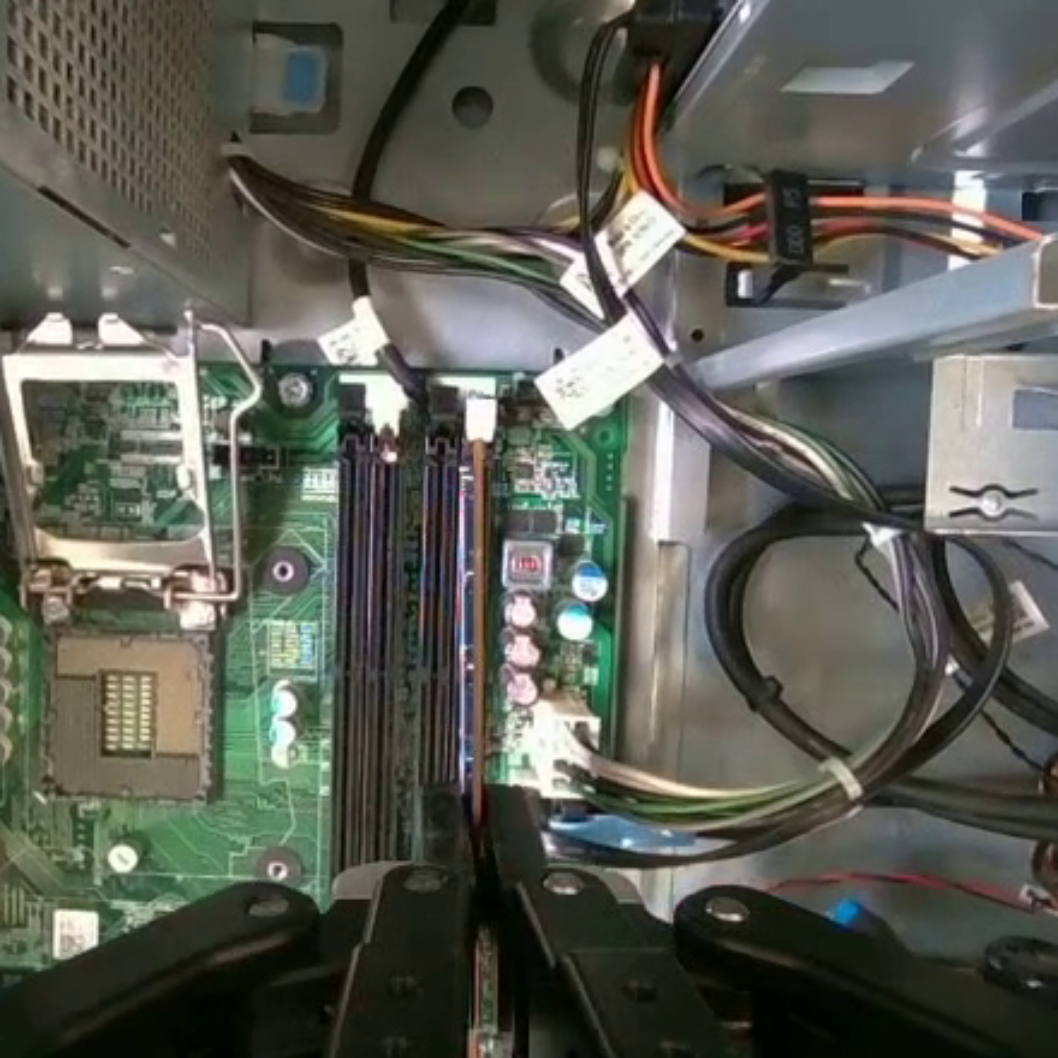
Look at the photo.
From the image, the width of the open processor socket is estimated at 4.0 centimetres.
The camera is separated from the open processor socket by 23.5 centimetres.
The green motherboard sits 23.1 centimetres from the camera.
